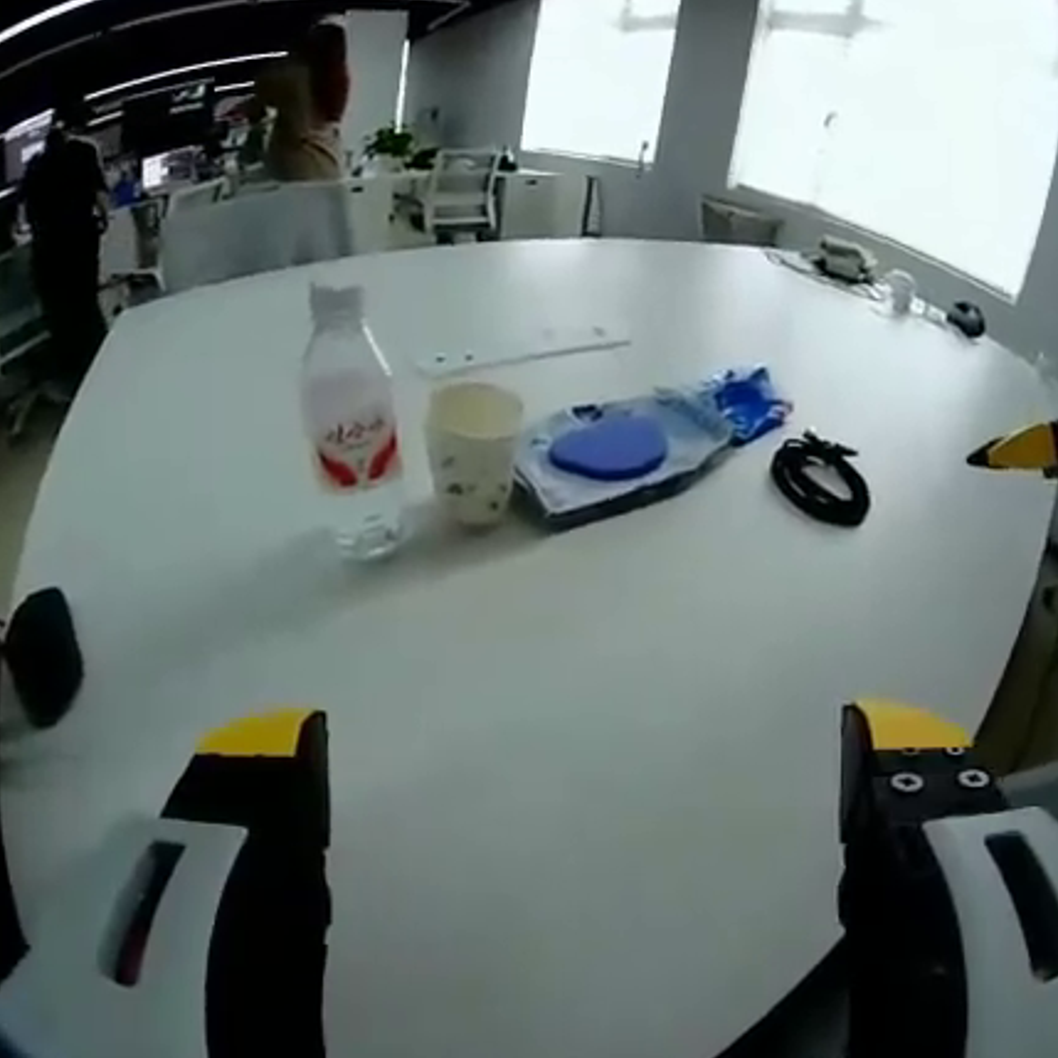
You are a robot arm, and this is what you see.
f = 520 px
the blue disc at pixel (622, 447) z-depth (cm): 44.3
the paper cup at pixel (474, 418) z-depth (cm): 34.7
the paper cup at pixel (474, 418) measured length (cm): 10.1
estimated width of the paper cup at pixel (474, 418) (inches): 2.2
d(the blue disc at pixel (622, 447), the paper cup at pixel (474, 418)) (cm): 14.5
